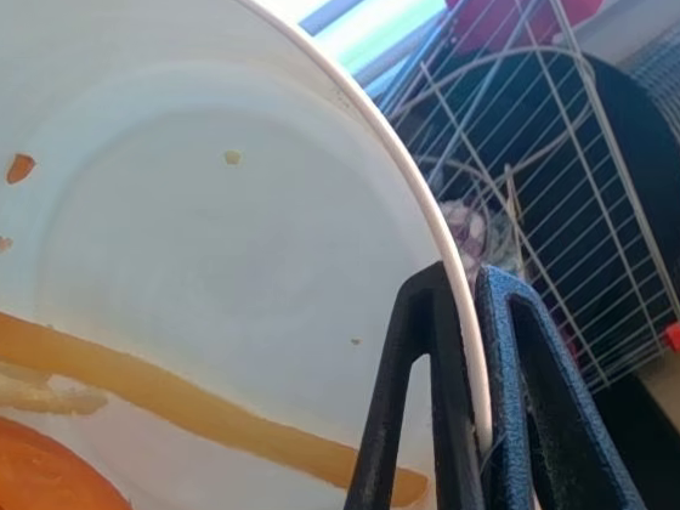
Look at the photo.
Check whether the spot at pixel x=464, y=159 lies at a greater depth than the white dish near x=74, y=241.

Yep

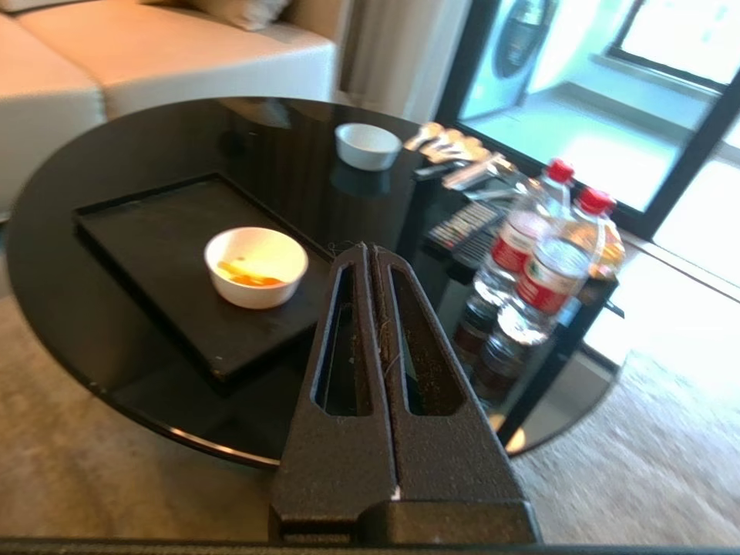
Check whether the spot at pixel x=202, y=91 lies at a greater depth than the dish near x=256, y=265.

Yep

